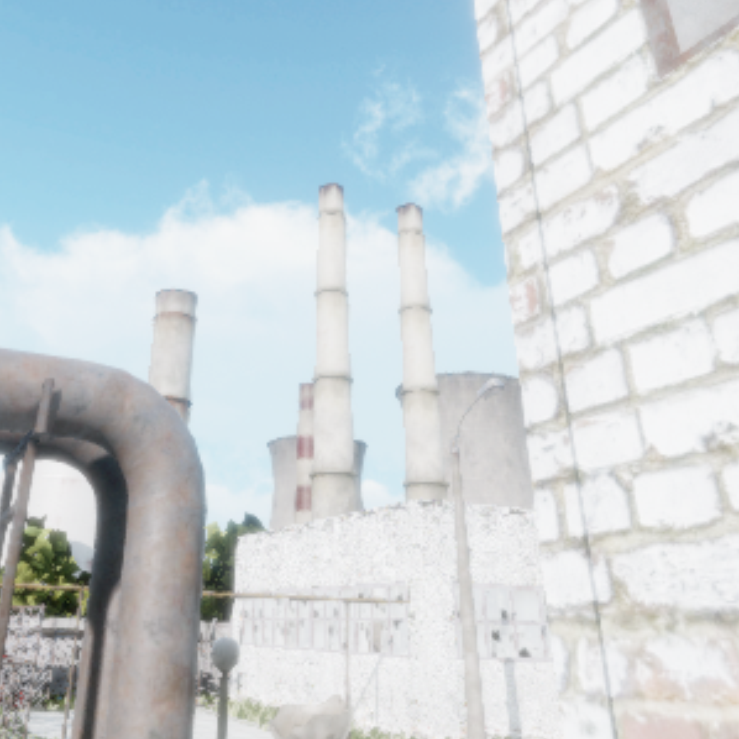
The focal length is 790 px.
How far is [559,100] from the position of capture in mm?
4026

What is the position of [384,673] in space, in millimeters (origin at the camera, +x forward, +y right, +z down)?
(32715, 290, 10775)

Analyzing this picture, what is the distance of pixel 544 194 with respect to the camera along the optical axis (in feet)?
13.3

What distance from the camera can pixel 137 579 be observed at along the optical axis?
583 centimetres

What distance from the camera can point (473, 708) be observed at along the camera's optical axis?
24.3 meters

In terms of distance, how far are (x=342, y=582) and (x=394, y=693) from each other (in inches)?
210

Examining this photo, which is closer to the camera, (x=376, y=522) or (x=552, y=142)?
(x=552, y=142)

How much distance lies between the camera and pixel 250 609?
46331 mm

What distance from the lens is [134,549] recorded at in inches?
233

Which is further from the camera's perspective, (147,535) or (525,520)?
(525,520)

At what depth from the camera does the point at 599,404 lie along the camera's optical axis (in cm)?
366

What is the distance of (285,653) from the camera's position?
39.9 m

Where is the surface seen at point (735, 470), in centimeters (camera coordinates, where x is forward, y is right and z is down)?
(310, 127, 31)

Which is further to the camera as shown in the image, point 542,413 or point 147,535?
point 147,535

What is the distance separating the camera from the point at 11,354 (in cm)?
564

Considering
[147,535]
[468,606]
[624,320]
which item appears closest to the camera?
[624,320]

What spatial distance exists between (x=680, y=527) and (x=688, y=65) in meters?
1.86

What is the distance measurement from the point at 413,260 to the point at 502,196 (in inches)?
2216

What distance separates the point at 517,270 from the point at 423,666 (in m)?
28.4

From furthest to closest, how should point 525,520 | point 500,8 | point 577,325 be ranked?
point 525,520 → point 500,8 → point 577,325

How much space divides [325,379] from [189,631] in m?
48.0

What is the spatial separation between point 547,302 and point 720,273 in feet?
3.07

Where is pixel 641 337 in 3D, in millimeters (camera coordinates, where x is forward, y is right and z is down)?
(3490, 1113, -176)
